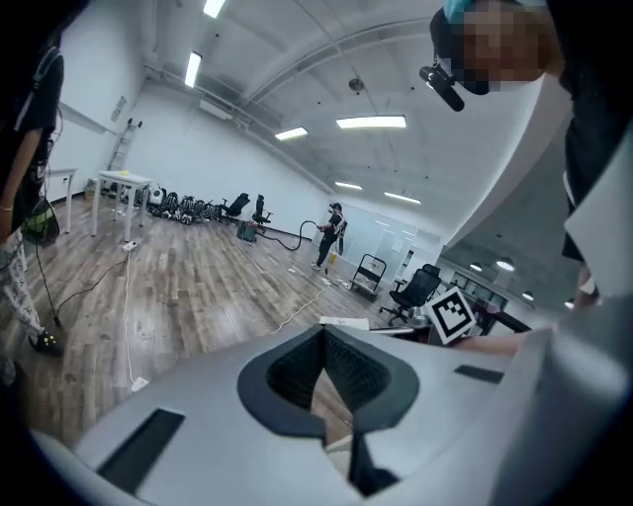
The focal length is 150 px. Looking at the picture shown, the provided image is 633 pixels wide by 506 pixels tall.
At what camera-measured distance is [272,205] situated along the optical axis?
5.36 meters

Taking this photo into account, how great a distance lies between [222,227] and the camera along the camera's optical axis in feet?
11.12

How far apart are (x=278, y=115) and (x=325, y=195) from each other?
13.254 feet

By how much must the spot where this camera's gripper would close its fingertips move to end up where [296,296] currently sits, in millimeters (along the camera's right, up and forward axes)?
(-337, -557, 1829)

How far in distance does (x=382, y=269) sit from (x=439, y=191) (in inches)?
148.82

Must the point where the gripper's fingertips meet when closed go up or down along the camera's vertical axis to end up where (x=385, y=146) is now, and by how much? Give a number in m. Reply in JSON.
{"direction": "up", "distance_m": 2.907}

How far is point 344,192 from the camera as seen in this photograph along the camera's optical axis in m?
6.45

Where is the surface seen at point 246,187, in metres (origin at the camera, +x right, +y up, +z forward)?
(-2.467, 2.157, 4.452)

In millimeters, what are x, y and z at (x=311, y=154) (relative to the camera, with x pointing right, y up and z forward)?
(-370, 3724, 5108)

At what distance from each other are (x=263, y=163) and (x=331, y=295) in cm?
480.0

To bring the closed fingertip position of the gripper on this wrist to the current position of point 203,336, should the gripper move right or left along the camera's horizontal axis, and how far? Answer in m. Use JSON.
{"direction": "left", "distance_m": 0.834}

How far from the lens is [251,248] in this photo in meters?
2.97

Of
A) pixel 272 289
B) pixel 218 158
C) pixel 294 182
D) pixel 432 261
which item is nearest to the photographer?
pixel 272 289

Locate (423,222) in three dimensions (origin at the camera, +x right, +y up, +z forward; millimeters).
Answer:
(3743, 1052, 4747)

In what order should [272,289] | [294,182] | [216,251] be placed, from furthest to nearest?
[294,182] → [216,251] → [272,289]

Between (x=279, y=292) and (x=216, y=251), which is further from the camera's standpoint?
(x=216, y=251)

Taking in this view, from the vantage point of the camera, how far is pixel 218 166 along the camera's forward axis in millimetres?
3563

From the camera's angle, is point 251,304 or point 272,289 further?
point 272,289

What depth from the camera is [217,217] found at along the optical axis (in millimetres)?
3847

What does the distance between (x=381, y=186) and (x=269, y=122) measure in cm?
469.1

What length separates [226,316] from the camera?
1.09 meters

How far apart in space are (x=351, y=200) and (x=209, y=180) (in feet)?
17.70

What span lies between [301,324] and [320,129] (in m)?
4.88

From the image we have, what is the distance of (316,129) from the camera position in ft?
12.12

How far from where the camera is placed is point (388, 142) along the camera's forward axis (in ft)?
10.36

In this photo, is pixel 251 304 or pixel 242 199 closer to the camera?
pixel 251 304

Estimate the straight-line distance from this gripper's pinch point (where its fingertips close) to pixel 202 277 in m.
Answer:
1.84
